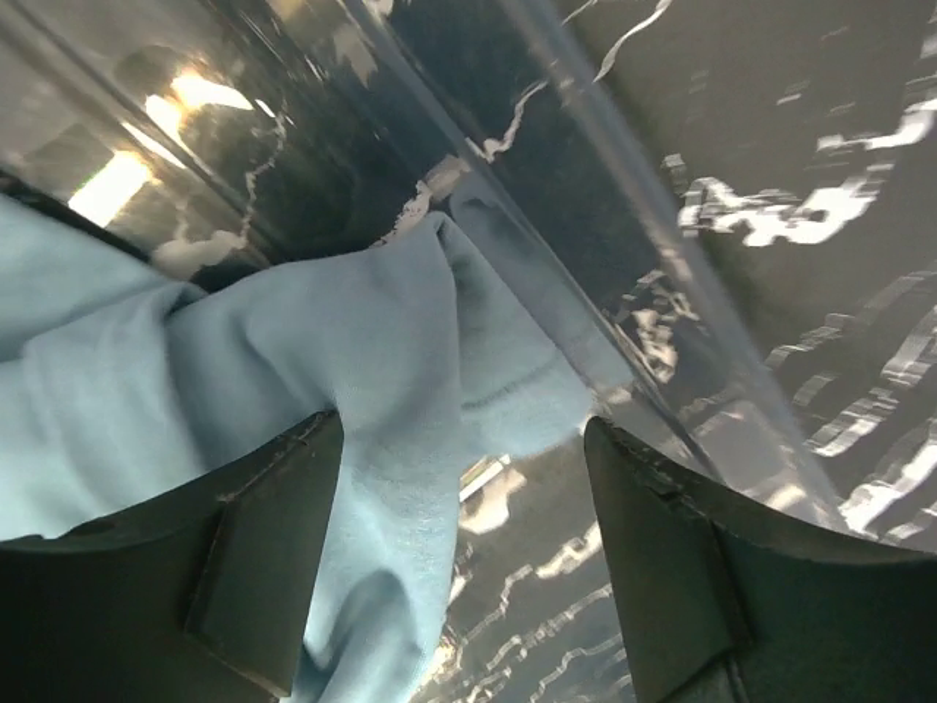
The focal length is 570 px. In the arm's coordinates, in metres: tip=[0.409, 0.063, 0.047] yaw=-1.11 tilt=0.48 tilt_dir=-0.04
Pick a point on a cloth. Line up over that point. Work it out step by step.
Cloth: pixel (141, 381)
Spot straight below the gripper: (463, 430)
Gap right in the image ~ -0.073 m
Gap up in the image ~ 0.021 m
Image right, in the arm's axes = (cos(yaw), sin(yaw)) = (cos(-1.11), sin(-1.11)) = (0.445, -0.896)
Image up, in the arm's axes = (-sin(yaw), cos(yaw)) = (0.896, 0.445)
Move = gap right * image right + gap up * image up = -0.073 * (0.445, -0.896) + 0.021 * (0.896, 0.445) = (-0.014, 0.075) m
Goal = tip + move = (0.409, 0.063) + (-0.014, 0.075) = (0.395, 0.138) m
Distance to move = sqrt((-0.014)**2 + 0.075**2) = 0.076 m
Lined up already (within 0.02 m)? 0.076 >= 0.02, so no
